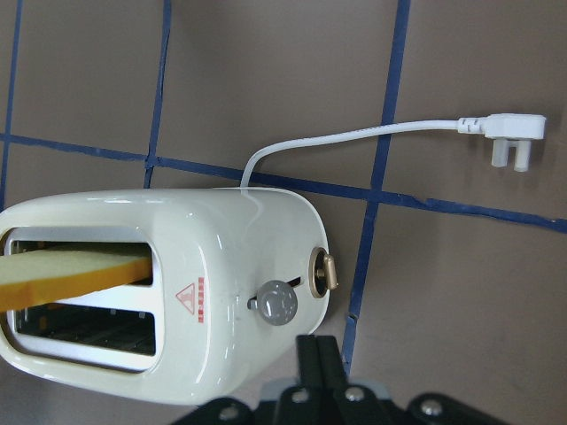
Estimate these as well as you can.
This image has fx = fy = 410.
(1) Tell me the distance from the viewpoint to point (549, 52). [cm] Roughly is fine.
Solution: 29
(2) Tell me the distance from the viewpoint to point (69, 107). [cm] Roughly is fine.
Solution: 49
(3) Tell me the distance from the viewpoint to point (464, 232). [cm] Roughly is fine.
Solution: 32
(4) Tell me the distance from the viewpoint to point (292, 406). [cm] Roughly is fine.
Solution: 11
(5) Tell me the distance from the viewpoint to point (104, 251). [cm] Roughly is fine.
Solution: 28
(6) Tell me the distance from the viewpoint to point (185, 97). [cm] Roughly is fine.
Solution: 42
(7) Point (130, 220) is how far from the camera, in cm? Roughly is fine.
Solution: 24
